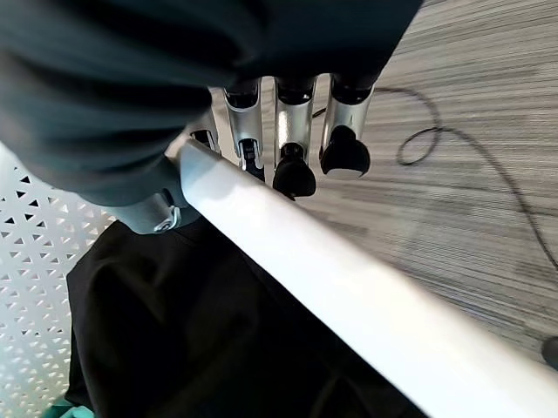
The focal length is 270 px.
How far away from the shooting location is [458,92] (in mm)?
625

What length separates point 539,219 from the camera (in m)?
0.540

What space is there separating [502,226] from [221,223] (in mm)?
711

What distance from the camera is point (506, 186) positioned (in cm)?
57.4

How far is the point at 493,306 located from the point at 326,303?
2.293 feet

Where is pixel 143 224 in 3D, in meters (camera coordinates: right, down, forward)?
(-0.039, 0.001, 0.087)

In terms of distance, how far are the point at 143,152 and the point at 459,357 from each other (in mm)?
75

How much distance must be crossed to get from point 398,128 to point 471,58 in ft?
0.635

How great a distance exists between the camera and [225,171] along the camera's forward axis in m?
0.084

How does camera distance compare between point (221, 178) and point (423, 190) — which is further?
point (423, 190)

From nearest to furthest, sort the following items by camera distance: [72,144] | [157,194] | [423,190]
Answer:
[72,144]
[157,194]
[423,190]

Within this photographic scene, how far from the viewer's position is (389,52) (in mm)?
79

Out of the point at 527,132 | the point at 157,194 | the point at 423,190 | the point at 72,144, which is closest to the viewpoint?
the point at 72,144

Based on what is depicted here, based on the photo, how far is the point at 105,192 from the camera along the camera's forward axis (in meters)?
0.068

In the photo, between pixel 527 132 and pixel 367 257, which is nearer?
pixel 367 257

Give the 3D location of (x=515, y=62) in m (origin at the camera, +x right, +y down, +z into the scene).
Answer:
(0.505, -0.325, 0.550)

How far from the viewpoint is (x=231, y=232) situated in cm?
8.4

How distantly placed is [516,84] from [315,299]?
0.754 meters

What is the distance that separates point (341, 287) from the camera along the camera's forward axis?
0.063 metres

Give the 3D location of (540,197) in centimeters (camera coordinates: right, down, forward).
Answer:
(53.9, -5.0, 53.7)

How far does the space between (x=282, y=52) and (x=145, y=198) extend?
0.052m

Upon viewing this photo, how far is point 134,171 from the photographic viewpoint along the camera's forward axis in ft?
0.214
